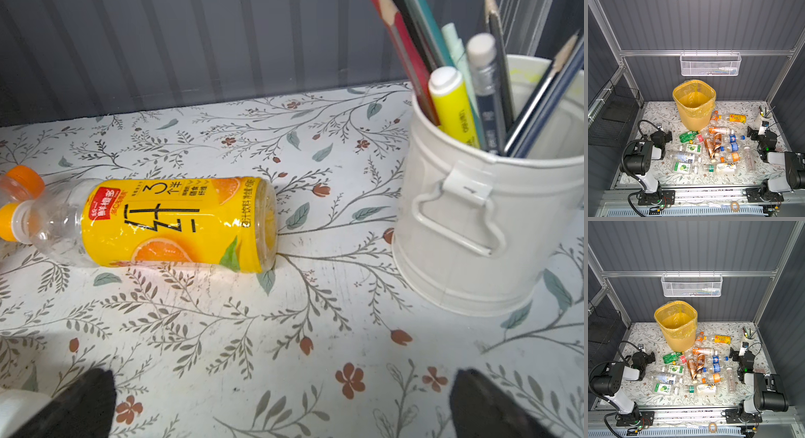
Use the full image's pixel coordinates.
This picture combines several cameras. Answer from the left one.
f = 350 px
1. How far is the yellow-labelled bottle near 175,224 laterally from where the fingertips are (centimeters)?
left by 6.8 cm
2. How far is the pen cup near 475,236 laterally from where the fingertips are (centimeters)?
right by 9.5 cm
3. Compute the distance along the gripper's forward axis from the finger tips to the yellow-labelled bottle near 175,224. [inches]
roughly 5.2 in
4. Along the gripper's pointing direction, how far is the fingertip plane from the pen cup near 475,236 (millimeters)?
roughly 78 mm
